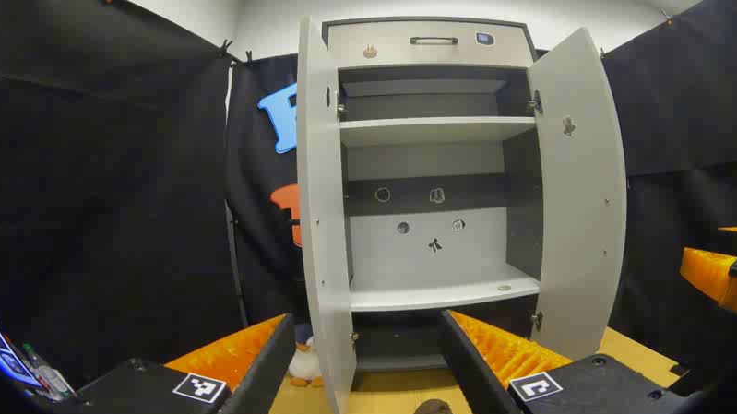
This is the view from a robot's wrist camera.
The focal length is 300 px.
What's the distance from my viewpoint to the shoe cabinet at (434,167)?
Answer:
Along the camera's viewing axis, the shoe cabinet at (434,167) is 82.5 cm out.
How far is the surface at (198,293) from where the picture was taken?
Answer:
Measured from the camera, the surface at (198,293) is 91.3 cm away.
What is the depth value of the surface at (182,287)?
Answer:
In camera coordinates, the surface at (182,287) has a depth of 84.5 cm.
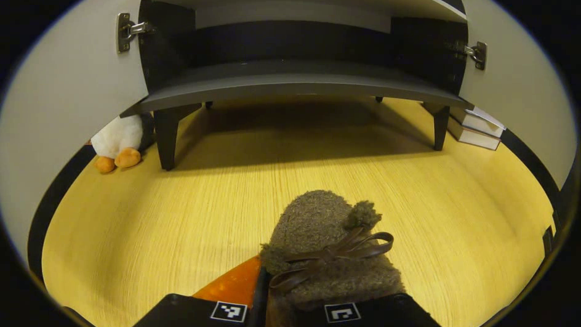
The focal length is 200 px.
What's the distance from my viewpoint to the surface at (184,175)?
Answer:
Along the camera's viewing axis, the surface at (184,175) is 23.0 cm out.
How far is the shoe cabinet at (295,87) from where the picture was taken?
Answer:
Measured from the camera, the shoe cabinet at (295,87) is 19.0 cm away.
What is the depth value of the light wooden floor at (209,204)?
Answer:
In camera coordinates, the light wooden floor at (209,204) has a depth of 19.6 cm.
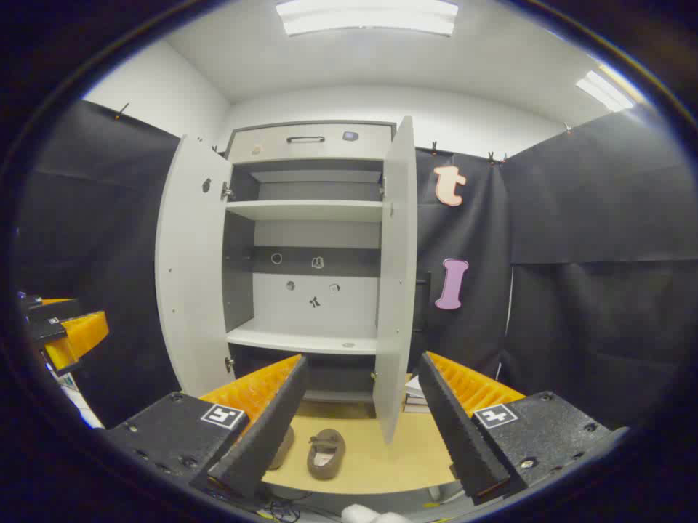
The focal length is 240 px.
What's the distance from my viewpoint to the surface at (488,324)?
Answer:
Along the camera's viewing axis, the surface at (488,324) is 110.8 cm out.
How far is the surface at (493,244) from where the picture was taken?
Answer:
Measured from the camera, the surface at (493,244) is 115.2 cm away.
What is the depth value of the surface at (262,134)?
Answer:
In camera coordinates, the surface at (262,134) has a depth of 62.2 cm.
